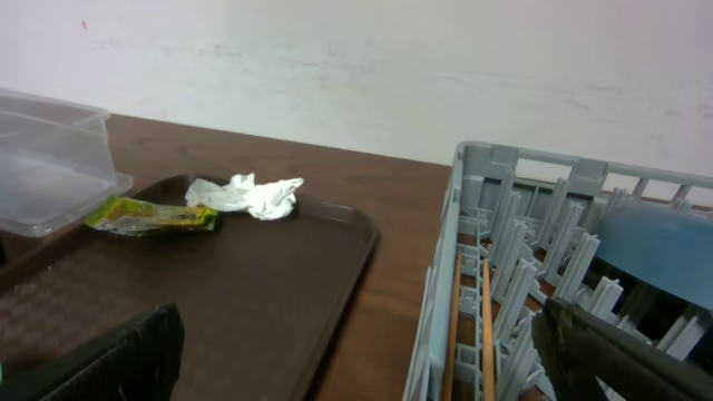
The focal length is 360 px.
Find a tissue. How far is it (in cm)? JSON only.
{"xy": [265, 199], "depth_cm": 42.8}
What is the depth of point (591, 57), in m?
0.479
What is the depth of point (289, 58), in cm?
58.7
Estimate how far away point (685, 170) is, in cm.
51.1
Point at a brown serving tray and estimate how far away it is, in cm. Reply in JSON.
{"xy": [259, 279], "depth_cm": 34.5}
